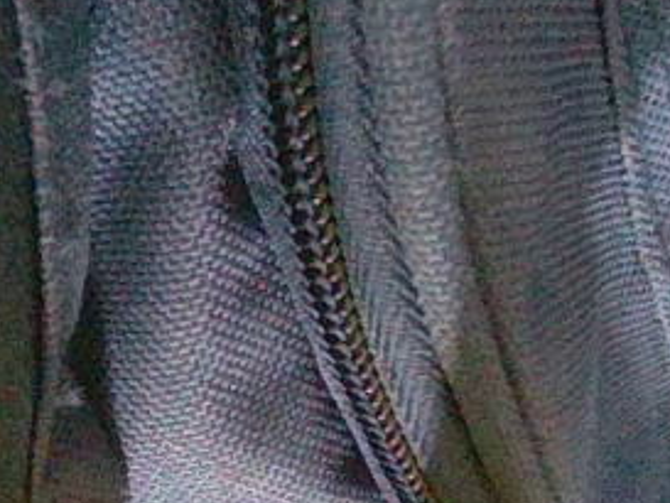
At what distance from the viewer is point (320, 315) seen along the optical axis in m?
0.094

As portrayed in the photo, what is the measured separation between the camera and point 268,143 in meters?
0.087

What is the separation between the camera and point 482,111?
0.312 ft

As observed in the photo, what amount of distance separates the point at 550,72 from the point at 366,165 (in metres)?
0.026

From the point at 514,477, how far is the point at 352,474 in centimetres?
2.0

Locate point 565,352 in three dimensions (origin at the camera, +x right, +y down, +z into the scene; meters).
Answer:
(0.026, 0.012, 0.113)

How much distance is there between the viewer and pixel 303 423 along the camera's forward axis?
0.327ft

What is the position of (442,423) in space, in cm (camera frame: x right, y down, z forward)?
(1.2, 1.9, 10.4)

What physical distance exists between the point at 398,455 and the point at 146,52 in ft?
0.161

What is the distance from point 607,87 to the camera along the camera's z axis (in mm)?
109

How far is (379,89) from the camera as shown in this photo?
0.087 meters

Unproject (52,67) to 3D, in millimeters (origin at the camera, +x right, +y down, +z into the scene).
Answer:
(-23, -15, 76)

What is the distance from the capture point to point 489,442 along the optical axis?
10.7cm

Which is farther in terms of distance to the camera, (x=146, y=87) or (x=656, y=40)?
(x=656, y=40)

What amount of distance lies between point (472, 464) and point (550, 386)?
1.3 cm

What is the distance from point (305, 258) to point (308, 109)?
0.014 meters

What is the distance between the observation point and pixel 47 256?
79mm

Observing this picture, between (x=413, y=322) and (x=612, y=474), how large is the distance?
4.5 centimetres

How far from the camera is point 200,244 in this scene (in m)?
0.090

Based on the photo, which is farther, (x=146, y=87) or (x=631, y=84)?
(x=631, y=84)
